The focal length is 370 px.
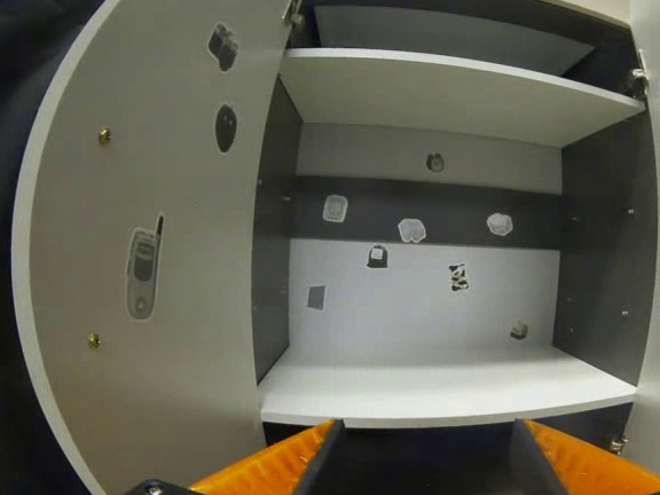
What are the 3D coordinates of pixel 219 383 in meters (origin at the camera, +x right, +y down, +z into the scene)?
(-0.091, 0.114, 0.257)

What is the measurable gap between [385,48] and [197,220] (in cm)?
55.1

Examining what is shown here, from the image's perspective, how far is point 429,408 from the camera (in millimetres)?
344

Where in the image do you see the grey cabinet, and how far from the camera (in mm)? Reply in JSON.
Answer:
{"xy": [441, 386], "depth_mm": 411}

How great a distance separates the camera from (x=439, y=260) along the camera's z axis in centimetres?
59.5

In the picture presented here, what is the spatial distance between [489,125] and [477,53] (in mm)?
176

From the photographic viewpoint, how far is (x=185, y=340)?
0.702 ft

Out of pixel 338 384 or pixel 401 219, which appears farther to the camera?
pixel 401 219

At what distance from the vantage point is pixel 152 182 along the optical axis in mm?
177

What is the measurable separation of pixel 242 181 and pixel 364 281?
1.165 feet

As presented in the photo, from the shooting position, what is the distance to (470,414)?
1.045 feet

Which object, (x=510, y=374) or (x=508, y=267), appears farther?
(x=508, y=267)

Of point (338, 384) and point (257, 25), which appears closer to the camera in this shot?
point (257, 25)

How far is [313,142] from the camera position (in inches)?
24.26

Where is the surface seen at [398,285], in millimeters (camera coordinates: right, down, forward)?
(113, 73, 604)

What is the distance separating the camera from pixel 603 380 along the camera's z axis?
1.165ft

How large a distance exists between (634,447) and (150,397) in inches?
19.33

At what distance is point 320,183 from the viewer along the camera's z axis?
0.615 meters
